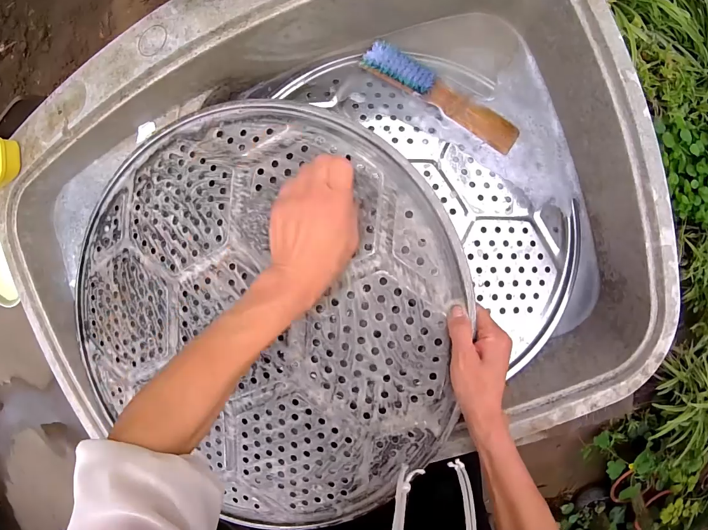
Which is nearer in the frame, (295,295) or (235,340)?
(235,340)

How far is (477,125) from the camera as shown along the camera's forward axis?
43.4 cm

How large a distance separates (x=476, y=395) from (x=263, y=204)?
0.27m

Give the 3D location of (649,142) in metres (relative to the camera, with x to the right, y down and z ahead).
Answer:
(0.287, -0.127, 0.288)

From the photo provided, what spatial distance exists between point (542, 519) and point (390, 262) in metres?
0.30

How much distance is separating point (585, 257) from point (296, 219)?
1.186ft

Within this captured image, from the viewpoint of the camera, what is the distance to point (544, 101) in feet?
1.38

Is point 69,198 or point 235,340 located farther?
point 69,198

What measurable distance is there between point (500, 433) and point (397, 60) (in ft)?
1.40

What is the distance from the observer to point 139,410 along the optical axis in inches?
9.45

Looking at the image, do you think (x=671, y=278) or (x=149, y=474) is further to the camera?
(x=671, y=278)

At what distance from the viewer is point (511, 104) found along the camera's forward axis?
42.9 centimetres

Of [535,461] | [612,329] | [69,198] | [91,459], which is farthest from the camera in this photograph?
[535,461]

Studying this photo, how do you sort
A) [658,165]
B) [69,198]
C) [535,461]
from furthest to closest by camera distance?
[535,461] > [69,198] > [658,165]

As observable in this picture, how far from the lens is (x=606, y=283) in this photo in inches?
17.07

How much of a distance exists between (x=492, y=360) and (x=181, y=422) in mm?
273

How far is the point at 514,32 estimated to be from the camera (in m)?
0.40

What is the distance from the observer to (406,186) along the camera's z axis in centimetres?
38.7

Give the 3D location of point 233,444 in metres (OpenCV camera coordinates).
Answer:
(-0.146, 0.216, 0.422)

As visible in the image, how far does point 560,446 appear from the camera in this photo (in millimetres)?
1173

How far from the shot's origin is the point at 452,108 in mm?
435

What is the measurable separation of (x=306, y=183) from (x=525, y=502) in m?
0.37

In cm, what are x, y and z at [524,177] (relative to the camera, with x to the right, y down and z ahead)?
(20.9, -11.0, 44.2)
